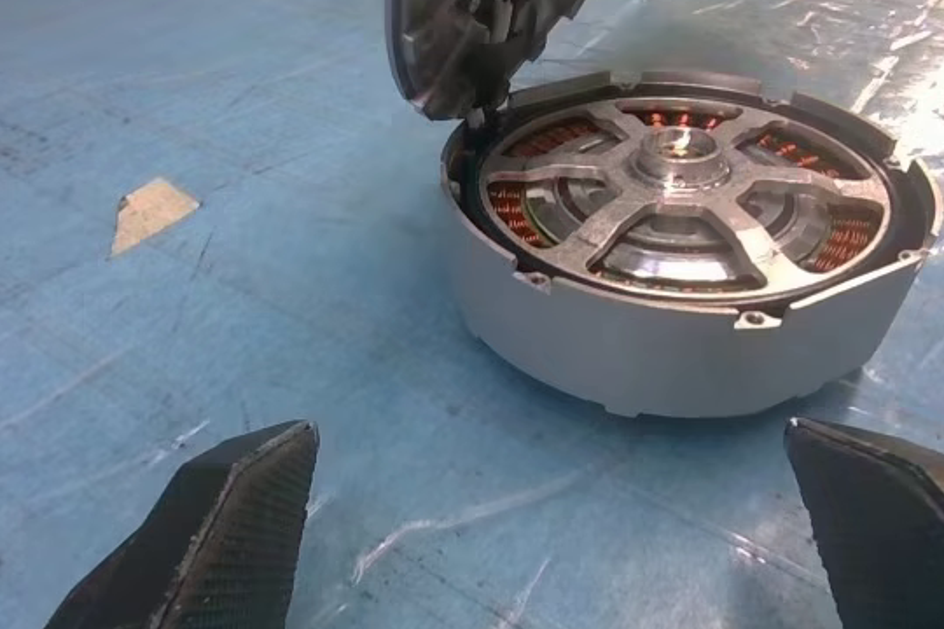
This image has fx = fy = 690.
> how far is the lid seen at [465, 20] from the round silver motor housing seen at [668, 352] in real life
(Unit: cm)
7.2 centimeters.
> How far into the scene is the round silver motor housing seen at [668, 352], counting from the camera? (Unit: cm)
11.3 centimeters.
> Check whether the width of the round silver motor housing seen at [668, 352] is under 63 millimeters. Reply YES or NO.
NO.
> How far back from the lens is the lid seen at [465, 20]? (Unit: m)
0.127 meters.
